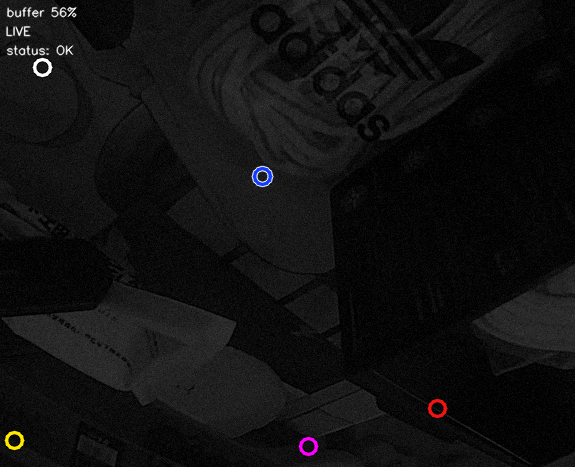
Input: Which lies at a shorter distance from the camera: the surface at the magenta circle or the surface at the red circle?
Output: the surface at the red circle
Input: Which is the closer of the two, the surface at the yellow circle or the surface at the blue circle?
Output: the surface at the blue circle
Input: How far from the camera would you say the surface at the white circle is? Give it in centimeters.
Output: 13.7 cm
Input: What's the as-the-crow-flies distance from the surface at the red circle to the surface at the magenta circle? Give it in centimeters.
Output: 20.8 cm
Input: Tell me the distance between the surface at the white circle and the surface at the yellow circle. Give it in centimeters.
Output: 109.4 cm
